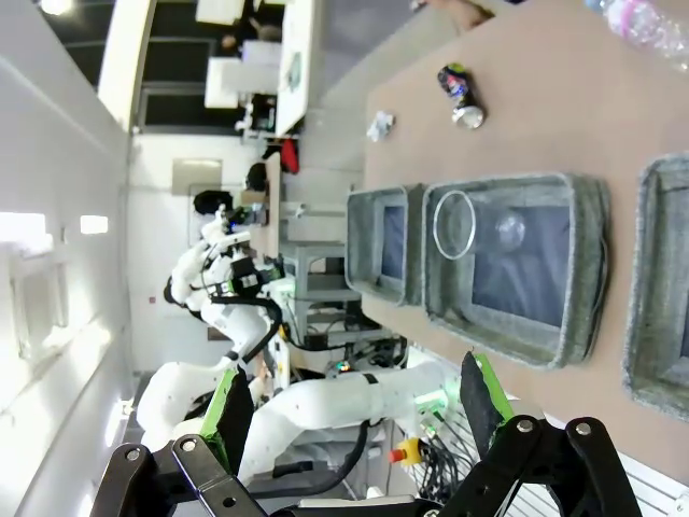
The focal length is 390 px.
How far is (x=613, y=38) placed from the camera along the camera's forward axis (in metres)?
0.331

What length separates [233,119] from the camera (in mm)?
5874

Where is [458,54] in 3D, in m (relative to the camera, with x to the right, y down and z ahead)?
(0.210, -0.384, 0.624)

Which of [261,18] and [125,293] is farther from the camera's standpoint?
[125,293]

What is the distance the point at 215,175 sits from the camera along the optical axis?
5.905m

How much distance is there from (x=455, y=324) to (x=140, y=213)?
19.404ft

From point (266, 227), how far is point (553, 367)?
2.081m

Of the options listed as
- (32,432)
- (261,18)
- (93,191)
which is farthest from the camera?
(261,18)

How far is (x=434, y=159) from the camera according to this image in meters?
0.724

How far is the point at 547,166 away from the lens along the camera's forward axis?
0.470 m

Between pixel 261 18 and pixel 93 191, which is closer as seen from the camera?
pixel 93 191

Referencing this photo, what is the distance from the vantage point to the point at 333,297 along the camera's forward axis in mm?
2283

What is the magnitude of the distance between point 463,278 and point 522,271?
0.129m

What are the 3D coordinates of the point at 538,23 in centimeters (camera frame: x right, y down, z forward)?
(28.2, -34.9, 44.0)

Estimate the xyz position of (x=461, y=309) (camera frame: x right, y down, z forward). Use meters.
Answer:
(0.198, 0.071, 0.633)

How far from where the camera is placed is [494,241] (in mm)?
569

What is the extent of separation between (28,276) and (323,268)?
216.3 centimetres

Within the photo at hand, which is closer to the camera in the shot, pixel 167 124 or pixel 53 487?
pixel 53 487

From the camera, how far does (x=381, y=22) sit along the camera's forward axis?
2.716 m

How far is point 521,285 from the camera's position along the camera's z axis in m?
0.520

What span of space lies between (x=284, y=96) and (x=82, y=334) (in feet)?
9.542

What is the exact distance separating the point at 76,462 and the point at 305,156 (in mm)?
4085

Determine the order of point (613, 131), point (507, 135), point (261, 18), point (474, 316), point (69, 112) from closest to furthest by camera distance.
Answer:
point (613, 131) → point (507, 135) → point (474, 316) → point (69, 112) → point (261, 18)
